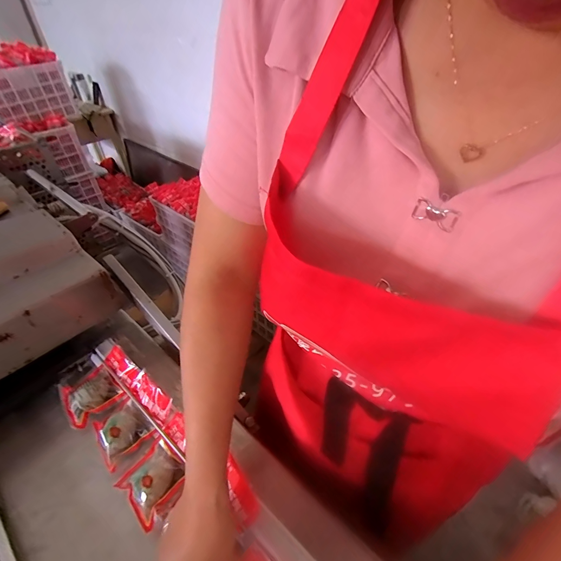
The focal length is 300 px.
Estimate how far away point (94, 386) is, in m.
0.470
